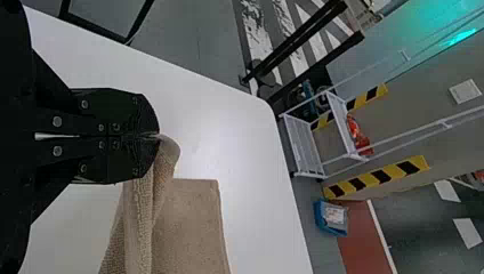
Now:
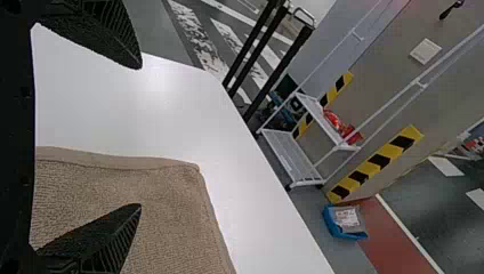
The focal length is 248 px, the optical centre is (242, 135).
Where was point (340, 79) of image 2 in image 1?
[374, 89]
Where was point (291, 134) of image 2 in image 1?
[310, 125]
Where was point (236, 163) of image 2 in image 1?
[273, 195]
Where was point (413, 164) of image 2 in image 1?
[411, 186]
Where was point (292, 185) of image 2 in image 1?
[296, 174]
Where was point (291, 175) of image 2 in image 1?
[298, 164]
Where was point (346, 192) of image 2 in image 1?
[341, 192]
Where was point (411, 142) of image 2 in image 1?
[416, 170]
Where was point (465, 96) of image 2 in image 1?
[482, 147]
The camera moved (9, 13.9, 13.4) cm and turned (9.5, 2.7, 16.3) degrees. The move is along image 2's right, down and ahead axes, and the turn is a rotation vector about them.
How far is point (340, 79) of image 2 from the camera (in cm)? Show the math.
In image 1: (374, 89)
Lens distortion: small
Corrected for the turn = (374, 89) rotated by (-9.5, -2.7, -16.3) degrees = (345, 99)
Shift in y = 99 - 79 = 20 px
Pixels from centre = 99 - 135 = -36 px
Depth = (focal length * move down - pixels from centre * move ahead) / shift = (248 * 13.9 - (-36) * 13.4) / 20 = (3447.2 - (-482.4)) / 20 = 3929.6 / 20 = 196.5 cm
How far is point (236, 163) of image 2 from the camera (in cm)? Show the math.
In image 1: (273, 195)
Lens distortion: small
Corrected for the turn = (273, 195) rotated by (-9.5, -2.7, -16.3) degrees = (285, 229)
Shift in y = 229 - 163 = 66 px
Pixels from centre = 229 - 135 = 94 px
Depth = (focal length * move down - pixels from centre * move ahead) / shift = (248 * 13.9 - 94 * 13.4) / 66 = (3447.2 - 1259.6) / 66 = 2187.6 / 66 = 33.1 cm
